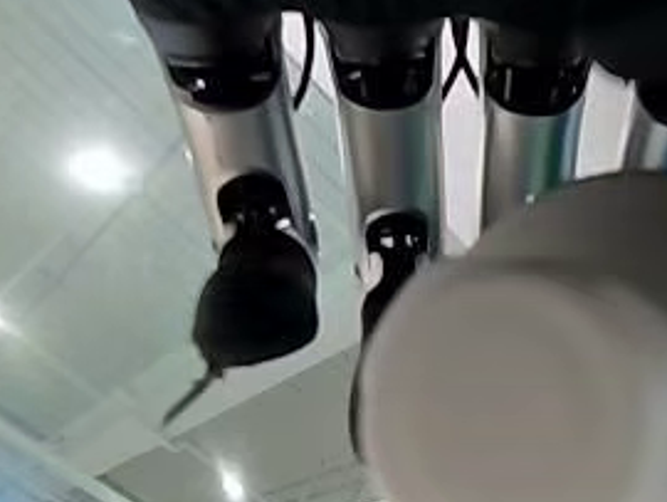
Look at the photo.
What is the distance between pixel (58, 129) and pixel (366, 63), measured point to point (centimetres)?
60.9 cm
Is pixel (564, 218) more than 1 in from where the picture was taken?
yes
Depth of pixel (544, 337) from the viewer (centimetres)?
7.1 cm
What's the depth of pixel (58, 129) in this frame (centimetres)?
68.1 cm
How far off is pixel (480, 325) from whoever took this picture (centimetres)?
7.5 cm
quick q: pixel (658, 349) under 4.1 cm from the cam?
no
